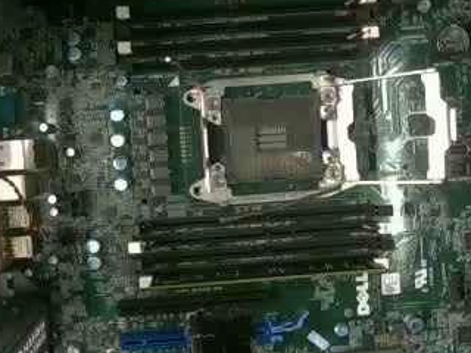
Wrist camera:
- Guess how far the open CPU socket at (268, 135) is from the lens. (Unit: cm)
- 35.2 cm
- Guess how far the spot at (264, 293) is from the lens. (Unit: cm)
- 35.5 cm
- Guess how far the motherboard at (280, 248) is from the lens. (Unit: cm)
- 35.5 cm
